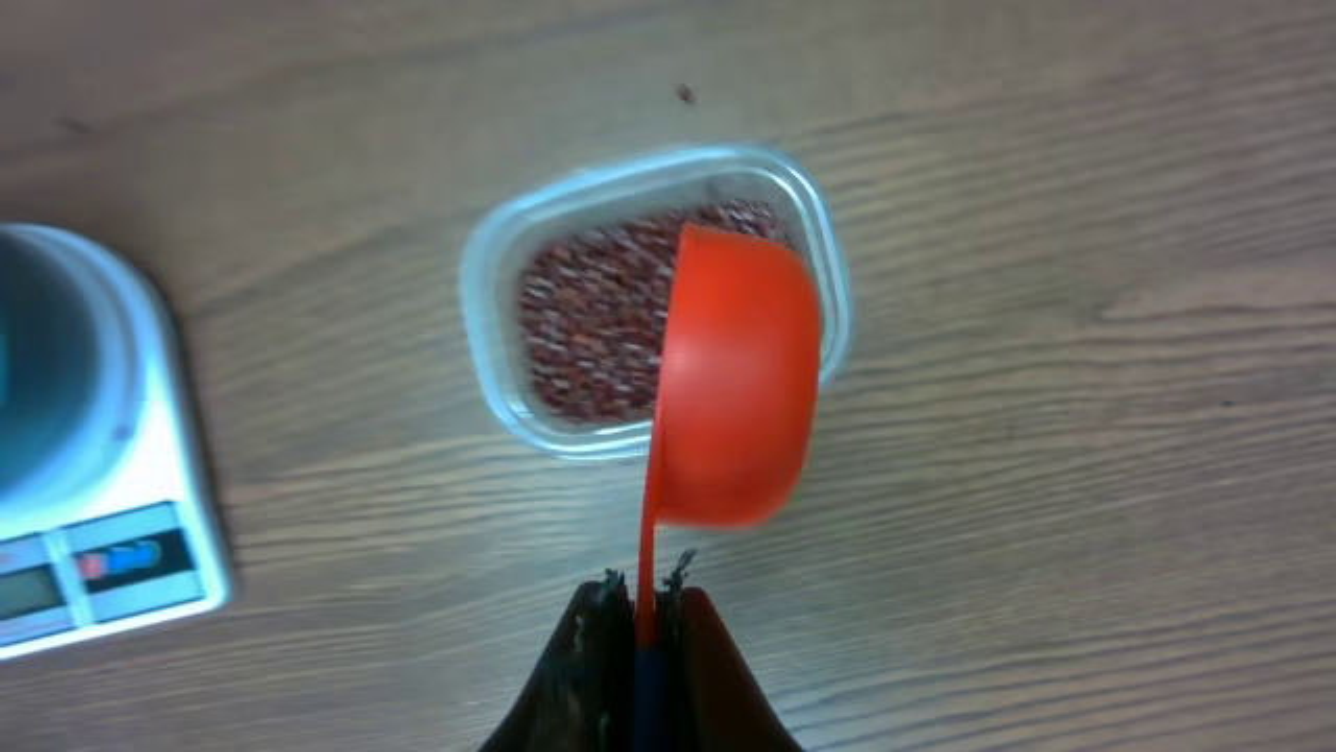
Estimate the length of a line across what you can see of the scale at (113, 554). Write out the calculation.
True size ~ 19.8 cm
Edges: (115, 255), (115, 631)
Apparent size = 631 - 255 = 376 px
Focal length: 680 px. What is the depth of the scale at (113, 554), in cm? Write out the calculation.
Distance from the camera = focal length * true size / apparent size = 680 * 19.8 / 376 = 35.8 cm
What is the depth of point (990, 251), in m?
0.35
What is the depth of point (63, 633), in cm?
35.7
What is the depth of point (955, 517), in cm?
34.5
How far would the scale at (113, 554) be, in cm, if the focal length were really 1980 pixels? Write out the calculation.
Distance from the camera = focal length * true size / apparent size = 1980 * 19.8 / 376 = 104.3 cm
